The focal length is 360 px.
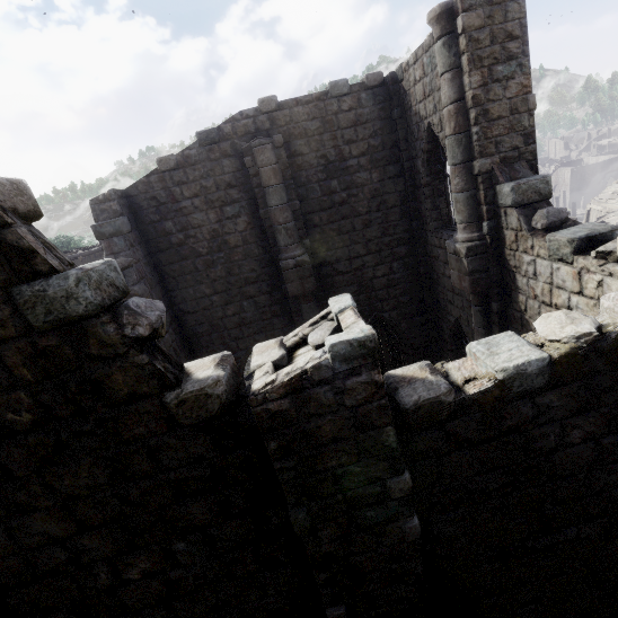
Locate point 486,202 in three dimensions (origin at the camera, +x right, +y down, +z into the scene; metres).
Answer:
(3.91, -2.34, 7.69)

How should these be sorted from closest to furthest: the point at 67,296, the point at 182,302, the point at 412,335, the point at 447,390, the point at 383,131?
the point at 67,296 → the point at 447,390 → the point at 383,131 → the point at 182,302 → the point at 412,335

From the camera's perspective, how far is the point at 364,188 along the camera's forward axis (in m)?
12.3

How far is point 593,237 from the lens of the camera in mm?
5732

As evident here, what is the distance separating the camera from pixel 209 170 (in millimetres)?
11766

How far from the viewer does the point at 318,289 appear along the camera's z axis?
12995 millimetres

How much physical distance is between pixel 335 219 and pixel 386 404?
985 centimetres

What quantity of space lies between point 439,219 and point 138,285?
9.50 m

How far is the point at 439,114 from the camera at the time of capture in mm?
9013

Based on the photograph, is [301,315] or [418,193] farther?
[301,315]

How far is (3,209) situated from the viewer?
3272 millimetres

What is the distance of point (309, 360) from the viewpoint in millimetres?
3487

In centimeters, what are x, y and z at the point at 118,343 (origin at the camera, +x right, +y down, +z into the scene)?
(-183, 33, 360)

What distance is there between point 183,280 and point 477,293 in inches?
375

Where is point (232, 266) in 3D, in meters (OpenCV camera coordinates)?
(-2.67, -1.50, 12.84)

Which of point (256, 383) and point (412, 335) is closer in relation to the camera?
point (256, 383)

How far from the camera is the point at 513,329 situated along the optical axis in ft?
27.5

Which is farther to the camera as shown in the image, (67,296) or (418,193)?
(418,193)

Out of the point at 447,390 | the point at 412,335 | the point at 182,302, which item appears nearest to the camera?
the point at 447,390

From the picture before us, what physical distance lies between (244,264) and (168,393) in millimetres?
9399

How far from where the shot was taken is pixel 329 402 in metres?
3.55

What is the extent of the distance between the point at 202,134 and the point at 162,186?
6.85 ft

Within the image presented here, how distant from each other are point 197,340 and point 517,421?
37.7 ft
